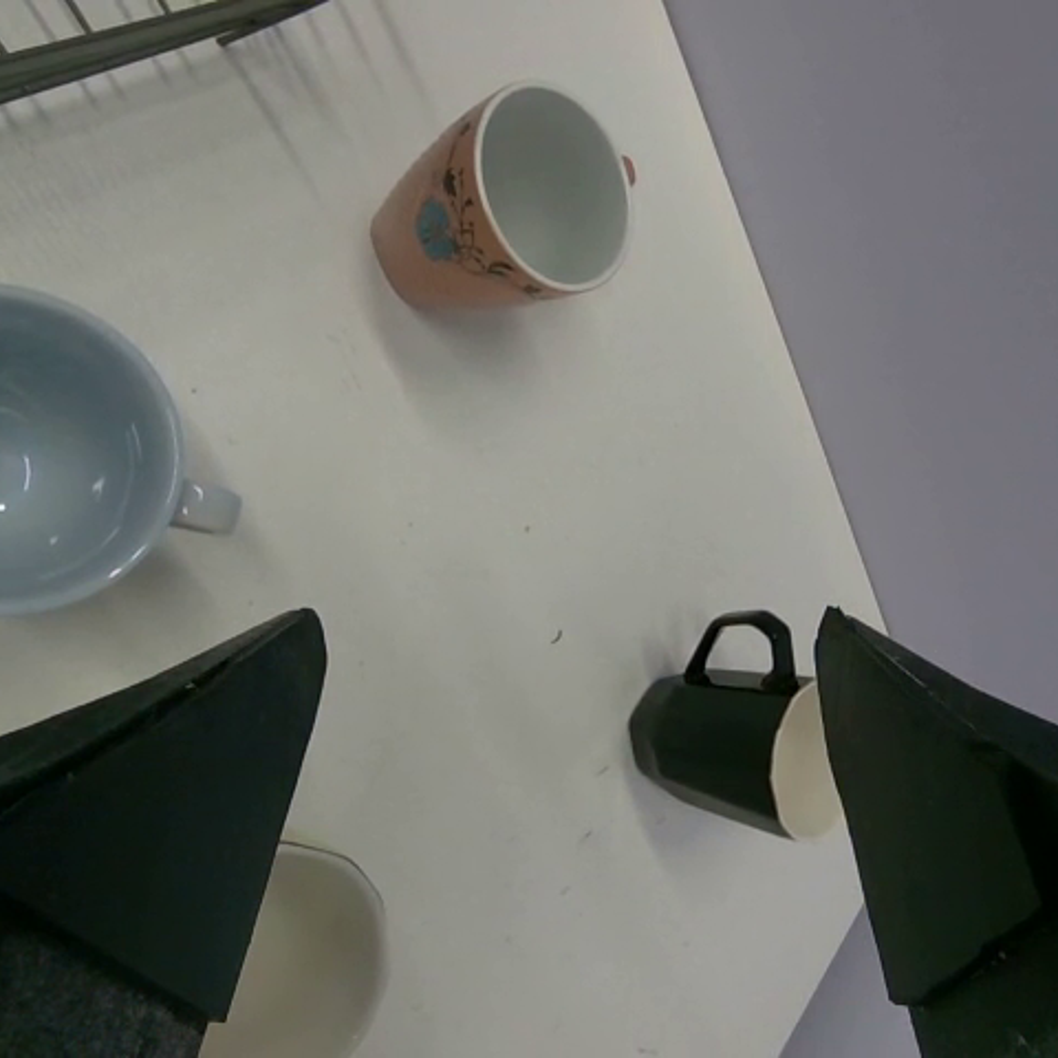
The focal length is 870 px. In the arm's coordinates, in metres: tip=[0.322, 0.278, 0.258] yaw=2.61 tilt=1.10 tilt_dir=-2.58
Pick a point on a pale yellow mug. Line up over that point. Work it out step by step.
Pale yellow mug: at (314, 937)
Where the gripper would land: (160, 591)
Offset right in the image ≈ 0.023 m
Offset up in the image ≈ -0.110 m
Image right, in the arm's axes = (cos(yaw), sin(yaw)) = (cos(2.61), sin(2.61)) = (-0.862, 0.507)
Image up, in the arm's axes = (-sin(yaw), cos(yaw)) = (-0.507, -0.862)
Move = offset right × image right + offset up × image up = 0.023 × (-0.862, 0.507) + (-0.110) × (-0.507, -0.862) = (0.036, 0.106) m
Target = tip + move = (0.322, 0.278) + (0.036, 0.106) = (0.358, 0.384) m
Length of the move = √(0.036² + 0.106²) = 0.112 m
Lined up before the move (within 0.02 m)? 0.112 ≥ 0.02, so no
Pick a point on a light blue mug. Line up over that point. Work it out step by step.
Light blue mug: at (7, 439)
Where the gripper would land: (160, 591)
Offset right in the image ≈ -0.055 m
Offset up in the image ≈ 0.051 m
Image right, in the arm's axes = (cos(yaw), sin(yaw)) = (cos(2.61), sin(2.61)) = (-0.862, 0.507)
Image up, in the arm's axes = (-sin(yaw), cos(yaw)) = (-0.507, -0.862)
Move = offset right × image right + offset up × image up = -0.055 × (-0.862, 0.507) + 0.051 × (-0.507, -0.862) = (0.022, -0.072) m
Target = tip + move = (0.322, 0.278) + (0.022, -0.072) = (0.344, 0.206) m
Length of the move = √(0.022² + (-0.072)²) = 0.075 m
Lined up before the move (within 0.02 m)? 0.075 ≥ 0.02, so no
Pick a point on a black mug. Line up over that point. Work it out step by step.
Black mug: at (724, 750)
Where the gripper would land: (160, 591)
Offset right in the image ≈ 0.250 m
Offset up in the image ≈ -0.085 m
Image right, in the arm's axes = (cos(yaw), sin(yaw)) = (cos(2.61), sin(2.61)) = (-0.862, 0.507)
Image up, in the arm's axes = (-sin(yaw), cos(yaw)) = (-0.507, -0.862)
Move = offset right × image right + offset up × image up = 0.250 × (-0.862, 0.507) + (-0.085) × (-0.507, -0.862) = (-0.172, 0.200) m
Target = tip + move = (0.322, 0.278) + (-0.172, 0.200) = (0.150, 0.478) m
Length of the move = √((-0.172)² + 0.200²) = 0.264 m
Lined up before the move (within 0.02 m)? 0.264 ≥ 0.02, so no
